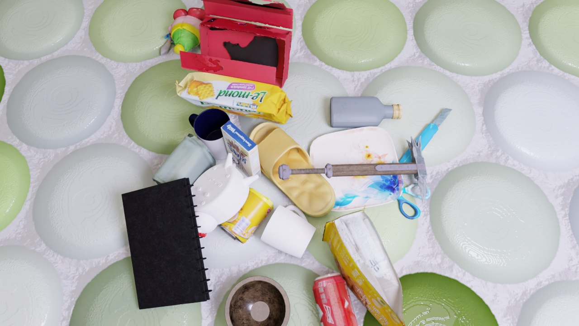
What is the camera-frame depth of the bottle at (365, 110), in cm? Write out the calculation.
Opposite edges: (330, 111), (401, 111)
Actual span across the view ~ 16.4 cm
Span in pixels = 401 - 330 = 71 px
Focal length ~ 420 px
Distance from the camera = focal length * actual span / span in pixels = 420 * 16.4 / 71 = 97.0 cm
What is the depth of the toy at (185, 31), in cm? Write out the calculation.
Opposite edges: (179, 9), (179, 54)
Actual span across the view ~ 11.4 cm
Span in pixels = 54 - 9 = 45 px
Distance from the camera = focal length * actual span / span in pixels = 420 * 11.4 / 45 = 106.4 cm
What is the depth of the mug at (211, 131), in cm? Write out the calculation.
Opposite edges: (215, 108), (215, 160)
Actual span across the view ~ 11.5 cm
Span in pixels = 160 - 108 = 52 px
Distance from the camera = focal length * actual span / span in pixels = 420 * 11.5 / 52 = 92.9 cm
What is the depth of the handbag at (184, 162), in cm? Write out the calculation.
Opposite edges: (197, 137), (157, 183)
Actual span across the view ~ 13.0 cm
Span in pixels = sqrt((197 - 157)**2 + (183 - 137)**2) = 61 px
Distance from the camera = focal length * actual span / span in pixels = 420 * 13.0 / 61 = 89.5 cm
